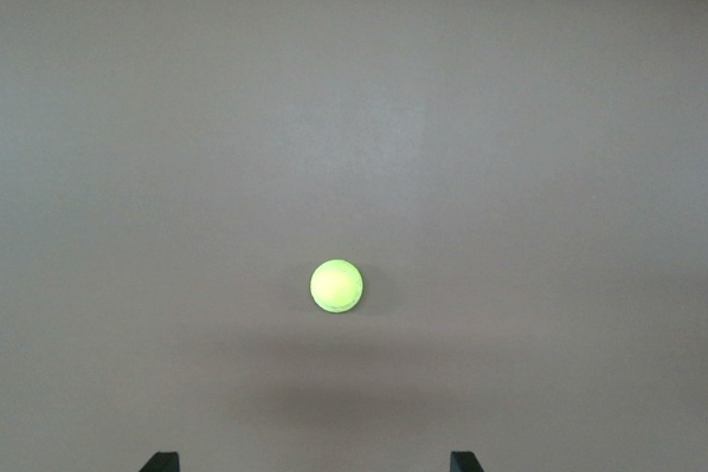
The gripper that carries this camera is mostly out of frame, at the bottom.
**Question:** Approach-axis distance from fingertips to the ball at pixel (336,286), please. Use a full sentence.
**Answer:** The along-axis distance from the fingertips to the ball at pixel (336,286) works out to 403 mm.

**Question:** Is the closest approach of the TCP's axis to the ball at pixel (336,286) within 13 mm?
**Answer:** No

